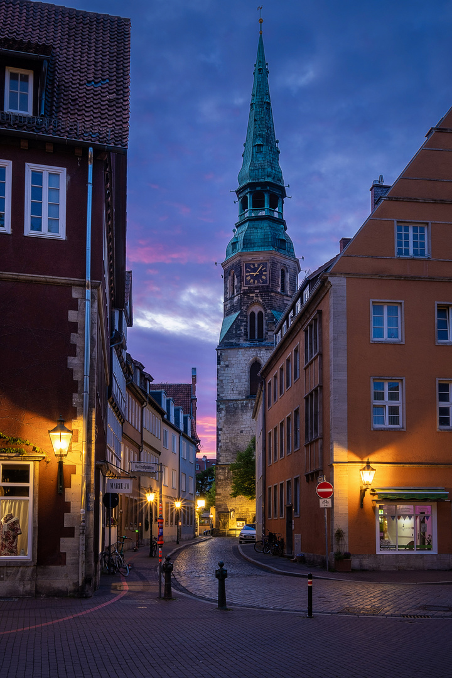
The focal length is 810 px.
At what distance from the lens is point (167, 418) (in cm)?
6284

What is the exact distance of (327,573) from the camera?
80.7ft

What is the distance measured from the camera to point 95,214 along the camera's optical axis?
18.2 metres

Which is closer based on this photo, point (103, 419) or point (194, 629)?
point (194, 629)

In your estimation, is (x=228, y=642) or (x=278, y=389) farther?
(x=278, y=389)

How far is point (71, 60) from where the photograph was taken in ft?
62.7

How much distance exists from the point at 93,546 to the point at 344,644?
7056 millimetres

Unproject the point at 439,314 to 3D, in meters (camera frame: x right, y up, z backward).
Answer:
(7.36, 0.83, -27.97)

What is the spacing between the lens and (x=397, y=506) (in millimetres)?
25906

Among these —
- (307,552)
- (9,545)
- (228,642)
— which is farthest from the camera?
(307,552)

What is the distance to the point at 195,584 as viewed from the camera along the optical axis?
843 inches

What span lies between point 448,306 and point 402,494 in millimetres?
6837

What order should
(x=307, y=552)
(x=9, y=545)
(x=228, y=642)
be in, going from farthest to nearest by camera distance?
(x=307, y=552)
(x=9, y=545)
(x=228, y=642)

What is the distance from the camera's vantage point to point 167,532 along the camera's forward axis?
59656 mm

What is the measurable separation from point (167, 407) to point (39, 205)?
154 feet

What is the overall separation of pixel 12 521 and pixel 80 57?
10816mm

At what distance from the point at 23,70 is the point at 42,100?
1.01m

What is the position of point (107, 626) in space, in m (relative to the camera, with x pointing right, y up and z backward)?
(-1.92, -4.66, -13.15)

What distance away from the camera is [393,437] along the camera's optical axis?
26375mm

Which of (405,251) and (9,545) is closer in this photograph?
(9,545)

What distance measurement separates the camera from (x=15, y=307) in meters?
17.3

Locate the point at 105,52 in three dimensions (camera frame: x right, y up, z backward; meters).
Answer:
(-2.91, 6.93, -19.59)

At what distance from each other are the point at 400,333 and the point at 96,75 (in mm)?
13559
